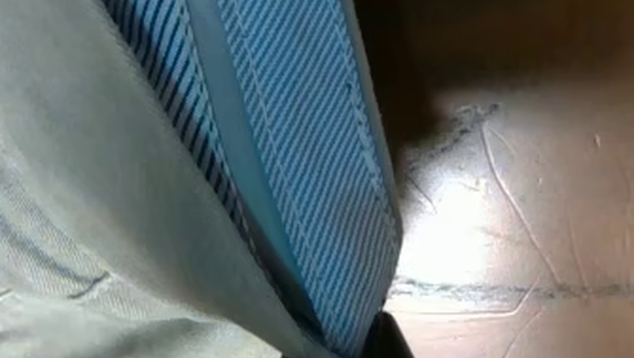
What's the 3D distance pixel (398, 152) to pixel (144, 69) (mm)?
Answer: 54 millimeters.
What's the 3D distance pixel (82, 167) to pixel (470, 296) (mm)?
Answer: 90 millimeters.
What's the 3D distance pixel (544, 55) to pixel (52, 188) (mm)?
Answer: 111 millimeters.
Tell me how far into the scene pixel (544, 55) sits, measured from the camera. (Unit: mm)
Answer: 111 millimeters.
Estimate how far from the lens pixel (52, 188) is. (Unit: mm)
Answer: 145 millimeters.
